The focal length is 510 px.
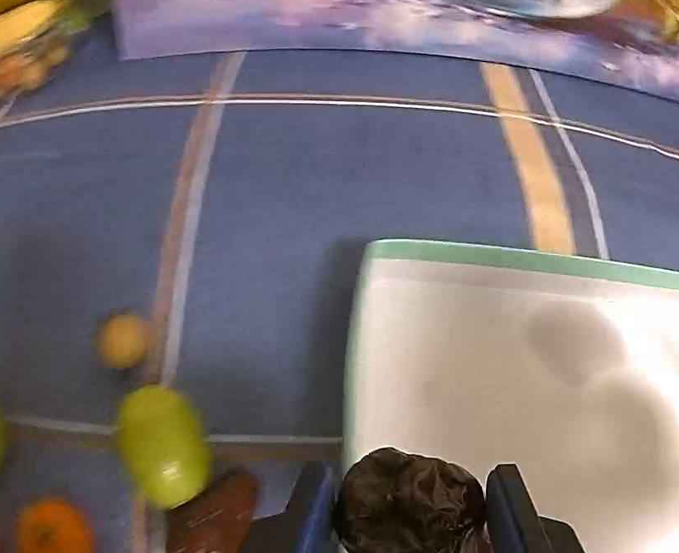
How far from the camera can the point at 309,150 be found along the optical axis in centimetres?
31.2

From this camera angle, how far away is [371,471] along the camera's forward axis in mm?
110

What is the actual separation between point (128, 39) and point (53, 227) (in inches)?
7.12

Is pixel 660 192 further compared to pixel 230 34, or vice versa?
pixel 230 34

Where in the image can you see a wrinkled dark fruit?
[417, 542]

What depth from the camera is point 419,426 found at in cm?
22.6

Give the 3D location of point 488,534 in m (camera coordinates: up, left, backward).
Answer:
(-0.058, -0.033, -0.100)

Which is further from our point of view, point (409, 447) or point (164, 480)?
point (409, 447)

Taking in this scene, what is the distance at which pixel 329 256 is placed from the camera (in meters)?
0.272

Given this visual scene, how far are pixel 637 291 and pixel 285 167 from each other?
0.221 meters

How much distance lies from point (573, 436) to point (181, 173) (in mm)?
268

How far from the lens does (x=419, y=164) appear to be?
30.8 centimetres

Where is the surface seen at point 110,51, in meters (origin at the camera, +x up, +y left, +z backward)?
(0.201, 0.204, -0.385)

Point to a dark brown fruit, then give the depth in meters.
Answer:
[218,517], 0.182 meters

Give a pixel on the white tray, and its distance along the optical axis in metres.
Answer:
[562, 260], 0.246 metres

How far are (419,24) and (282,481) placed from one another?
0.336 m

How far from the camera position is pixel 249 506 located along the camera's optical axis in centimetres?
19.2

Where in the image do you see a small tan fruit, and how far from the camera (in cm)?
(123, 340), 22.8 cm

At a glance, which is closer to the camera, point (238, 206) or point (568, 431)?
point (568, 431)

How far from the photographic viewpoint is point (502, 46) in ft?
1.215

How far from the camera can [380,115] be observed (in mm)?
333
